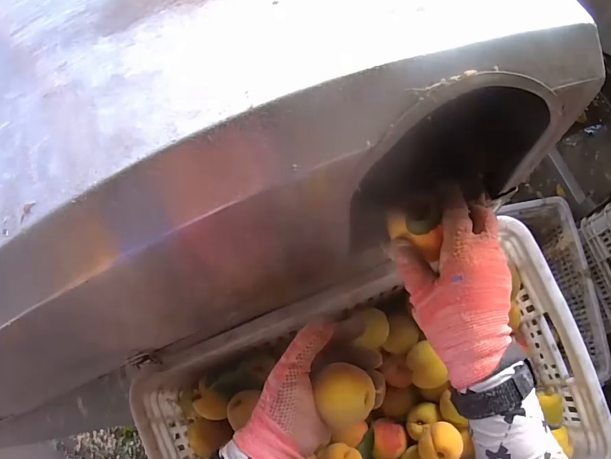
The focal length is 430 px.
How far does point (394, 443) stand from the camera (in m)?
0.52

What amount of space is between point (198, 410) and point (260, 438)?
0.717 ft

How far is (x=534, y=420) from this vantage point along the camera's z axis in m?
0.27

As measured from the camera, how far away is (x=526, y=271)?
0.49 m

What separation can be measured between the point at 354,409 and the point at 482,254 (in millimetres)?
166

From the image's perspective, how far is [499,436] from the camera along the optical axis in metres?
0.27

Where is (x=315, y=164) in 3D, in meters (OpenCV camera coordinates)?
(0.005, -0.035, 0.224)

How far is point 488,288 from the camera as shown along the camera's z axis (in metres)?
0.29

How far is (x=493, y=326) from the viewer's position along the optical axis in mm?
293

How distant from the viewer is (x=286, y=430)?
31.9 centimetres

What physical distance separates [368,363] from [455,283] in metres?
0.14

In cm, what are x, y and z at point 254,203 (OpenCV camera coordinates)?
(-2.8, -1.4, 23.3)

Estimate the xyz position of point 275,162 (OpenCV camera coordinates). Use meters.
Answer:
(-0.015, -0.035, 0.219)

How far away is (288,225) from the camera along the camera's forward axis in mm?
269

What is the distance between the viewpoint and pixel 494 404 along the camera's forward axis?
0.27 metres
